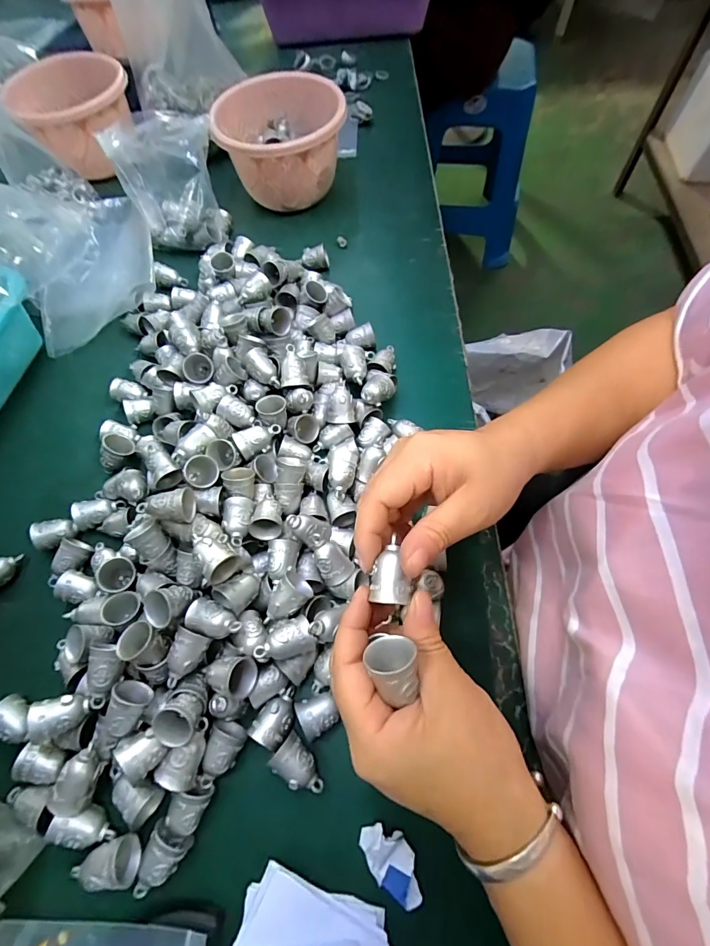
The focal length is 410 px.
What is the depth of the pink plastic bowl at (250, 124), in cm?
48.9
